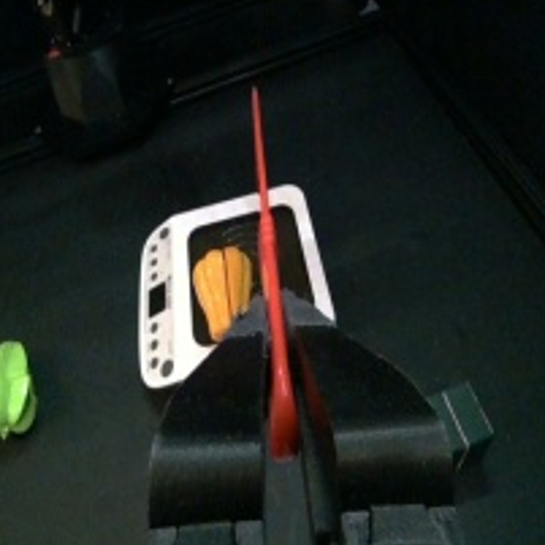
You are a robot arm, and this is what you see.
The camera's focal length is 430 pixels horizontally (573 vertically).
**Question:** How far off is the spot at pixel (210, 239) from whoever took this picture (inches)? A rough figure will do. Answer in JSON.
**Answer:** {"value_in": 18}

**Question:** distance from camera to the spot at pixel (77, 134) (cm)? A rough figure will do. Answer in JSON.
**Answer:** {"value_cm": 57}

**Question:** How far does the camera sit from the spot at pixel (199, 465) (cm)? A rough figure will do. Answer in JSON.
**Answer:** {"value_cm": 7}

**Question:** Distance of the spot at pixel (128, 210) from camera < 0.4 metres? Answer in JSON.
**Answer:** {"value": false}

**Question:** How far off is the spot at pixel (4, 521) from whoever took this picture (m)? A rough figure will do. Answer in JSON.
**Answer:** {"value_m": 0.35}

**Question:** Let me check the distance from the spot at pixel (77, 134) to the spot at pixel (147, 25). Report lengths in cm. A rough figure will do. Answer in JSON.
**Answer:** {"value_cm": 24}

